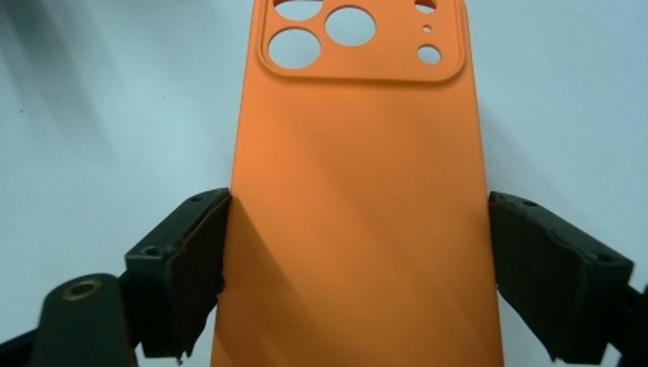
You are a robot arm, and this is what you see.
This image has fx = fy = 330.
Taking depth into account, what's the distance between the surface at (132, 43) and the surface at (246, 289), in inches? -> 8.1 in
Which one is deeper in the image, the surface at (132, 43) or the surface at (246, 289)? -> the surface at (132, 43)
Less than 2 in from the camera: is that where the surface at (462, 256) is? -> no
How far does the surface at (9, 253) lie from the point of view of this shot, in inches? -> 6.6 in
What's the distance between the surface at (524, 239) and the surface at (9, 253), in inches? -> 8.8 in
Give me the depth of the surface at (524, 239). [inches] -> 2.8 in
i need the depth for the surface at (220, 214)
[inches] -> 3.1 in
